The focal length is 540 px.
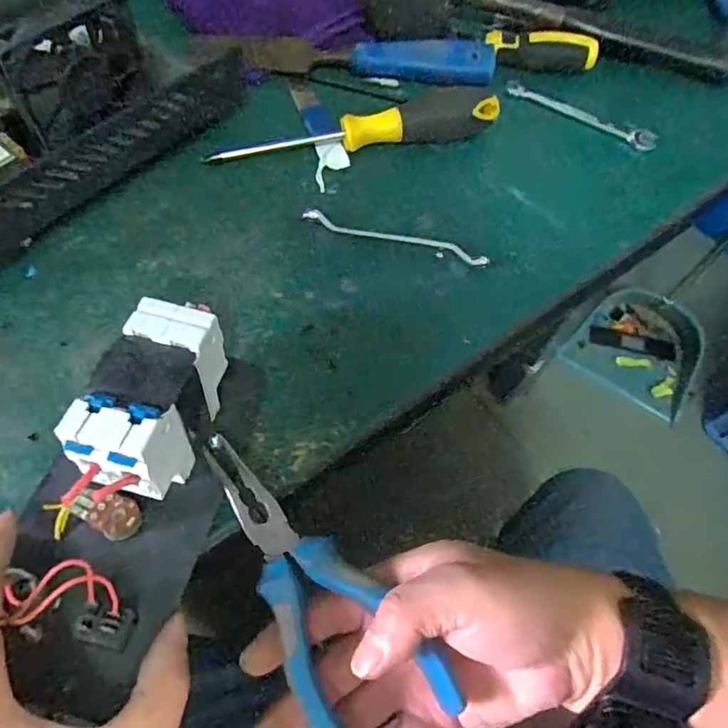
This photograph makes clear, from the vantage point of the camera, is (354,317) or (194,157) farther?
(194,157)

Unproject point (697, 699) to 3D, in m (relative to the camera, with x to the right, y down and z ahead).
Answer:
(0.136, 0.137, 0.221)

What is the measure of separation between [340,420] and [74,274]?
18.4 cm

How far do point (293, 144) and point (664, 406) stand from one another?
1135mm

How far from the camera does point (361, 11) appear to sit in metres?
0.415

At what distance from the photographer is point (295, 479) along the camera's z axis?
28.1cm

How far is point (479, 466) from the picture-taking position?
1.099 metres

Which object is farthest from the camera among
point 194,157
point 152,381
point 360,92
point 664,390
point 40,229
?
point 664,390

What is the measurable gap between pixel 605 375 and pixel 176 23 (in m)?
1.117

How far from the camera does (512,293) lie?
0.339 m

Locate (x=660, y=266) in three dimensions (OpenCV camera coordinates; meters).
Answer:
(0.669, -0.219, 1.223)

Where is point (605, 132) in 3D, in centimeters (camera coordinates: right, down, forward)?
(18.3, -17.5, 41.0)

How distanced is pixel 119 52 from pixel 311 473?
11.34 inches

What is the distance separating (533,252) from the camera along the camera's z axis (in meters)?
0.353

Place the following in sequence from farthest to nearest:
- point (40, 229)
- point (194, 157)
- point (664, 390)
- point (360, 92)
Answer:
point (664, 390) → point (360, 92) → point (194, 157) → point (40, 229)

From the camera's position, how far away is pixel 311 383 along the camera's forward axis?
305mm

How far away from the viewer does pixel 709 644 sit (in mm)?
228

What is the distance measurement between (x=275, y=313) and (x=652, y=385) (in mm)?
1131

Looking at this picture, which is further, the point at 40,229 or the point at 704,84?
the point at 704,84

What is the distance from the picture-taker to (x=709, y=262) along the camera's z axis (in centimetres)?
112.1

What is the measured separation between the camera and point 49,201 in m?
0.313

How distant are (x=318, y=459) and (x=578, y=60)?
372 millimetres

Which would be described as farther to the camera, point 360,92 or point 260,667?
point 360,92
